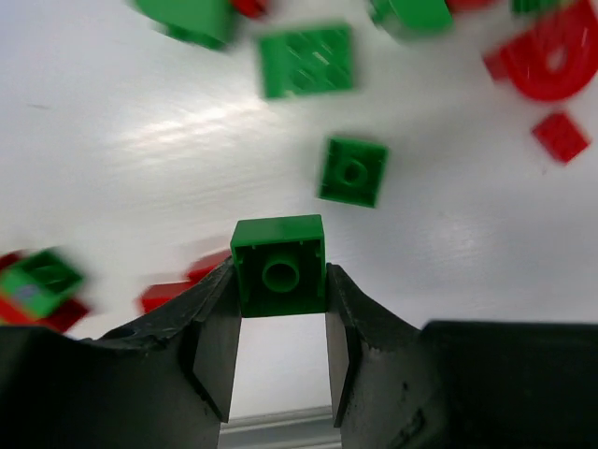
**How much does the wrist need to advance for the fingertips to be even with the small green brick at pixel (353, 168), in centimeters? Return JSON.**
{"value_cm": 6.1}

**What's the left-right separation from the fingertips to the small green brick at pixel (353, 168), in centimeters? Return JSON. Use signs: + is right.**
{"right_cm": 3.3}

